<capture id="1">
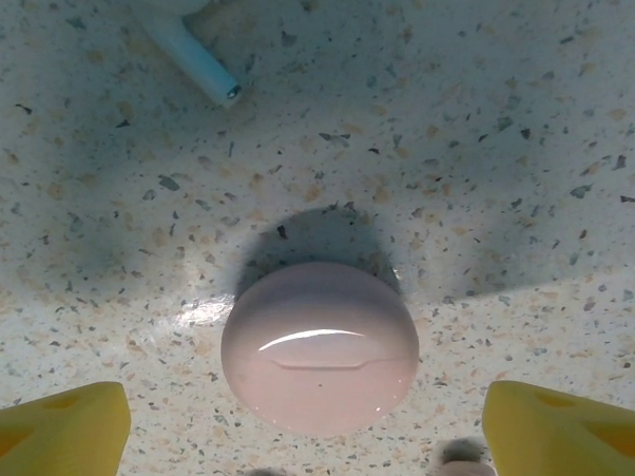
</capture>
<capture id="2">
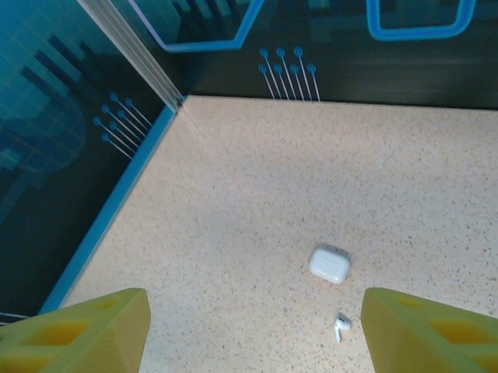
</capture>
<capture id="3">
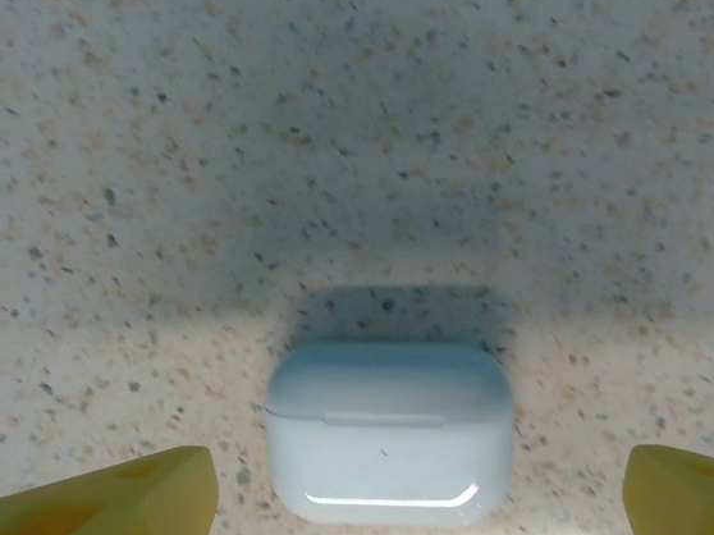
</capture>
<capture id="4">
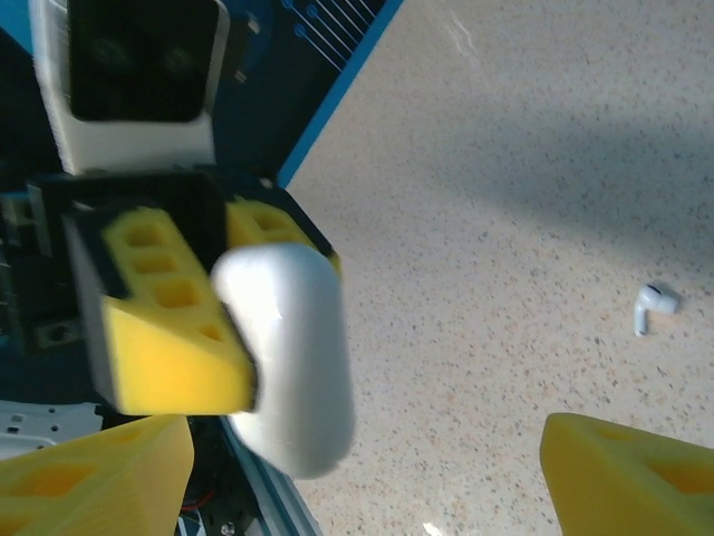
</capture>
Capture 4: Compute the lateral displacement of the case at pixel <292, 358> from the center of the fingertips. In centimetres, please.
1.6 left
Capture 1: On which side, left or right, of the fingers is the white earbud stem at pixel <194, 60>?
left
